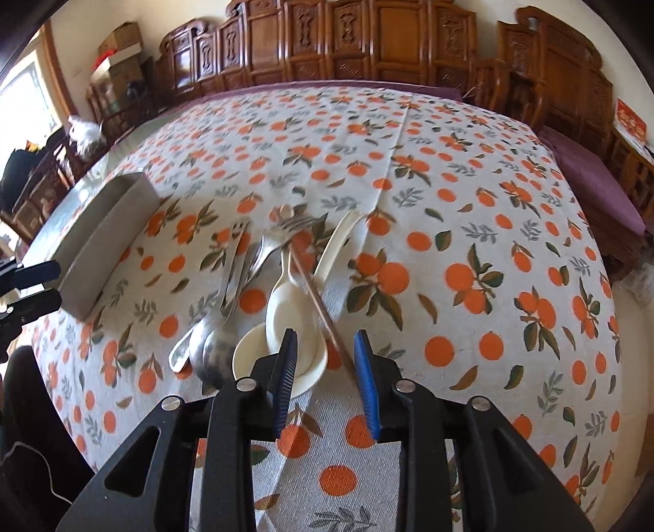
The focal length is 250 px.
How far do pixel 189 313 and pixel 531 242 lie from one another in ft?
1.065

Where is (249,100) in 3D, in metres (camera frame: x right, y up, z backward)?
(-0.198, 0.458, -0.518)

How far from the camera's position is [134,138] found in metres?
0.603

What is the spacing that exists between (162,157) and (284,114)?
0.265 meters

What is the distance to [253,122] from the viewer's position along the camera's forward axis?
0.400m

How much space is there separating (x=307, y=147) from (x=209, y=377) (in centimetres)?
29.5

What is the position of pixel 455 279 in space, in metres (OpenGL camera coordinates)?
(0.101, -0.002, -0.177)

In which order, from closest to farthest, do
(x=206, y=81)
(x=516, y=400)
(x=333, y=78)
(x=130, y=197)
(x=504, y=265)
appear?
(x=516, y=400), (x=504, y=265), (x=130, y=197), (x=333, y=78), (x=206, y=81)

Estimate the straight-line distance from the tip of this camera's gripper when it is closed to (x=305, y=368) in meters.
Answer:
0.026

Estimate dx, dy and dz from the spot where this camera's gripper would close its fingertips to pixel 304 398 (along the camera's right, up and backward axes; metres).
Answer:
(-0.014, -0.039, -0.013)

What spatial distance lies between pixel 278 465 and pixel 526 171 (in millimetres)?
440

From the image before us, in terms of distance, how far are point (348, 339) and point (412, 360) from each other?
0.044m

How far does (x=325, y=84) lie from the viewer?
35.16 inches

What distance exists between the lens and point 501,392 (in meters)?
0.125

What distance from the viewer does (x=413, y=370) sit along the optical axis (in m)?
0.145

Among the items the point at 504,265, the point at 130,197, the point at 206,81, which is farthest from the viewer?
the point at 206,81

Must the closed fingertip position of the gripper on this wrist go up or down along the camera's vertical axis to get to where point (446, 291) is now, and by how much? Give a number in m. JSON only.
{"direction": "up", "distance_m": 0.025}

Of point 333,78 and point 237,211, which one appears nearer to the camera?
point 237,211

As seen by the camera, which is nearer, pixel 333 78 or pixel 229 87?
pixel 333 78

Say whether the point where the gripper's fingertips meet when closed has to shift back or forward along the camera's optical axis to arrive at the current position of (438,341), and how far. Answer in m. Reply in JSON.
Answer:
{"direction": "forward", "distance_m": 0.024}

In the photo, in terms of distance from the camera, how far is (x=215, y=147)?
35.8cm

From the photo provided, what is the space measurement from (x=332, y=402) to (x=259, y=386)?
0.077m

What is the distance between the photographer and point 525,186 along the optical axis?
23.6cm

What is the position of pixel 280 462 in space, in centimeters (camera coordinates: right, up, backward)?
(-2.7, -11.2, -12.0)

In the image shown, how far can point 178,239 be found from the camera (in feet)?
0.779

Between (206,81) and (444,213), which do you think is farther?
(206,81)

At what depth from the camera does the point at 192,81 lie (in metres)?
1.146
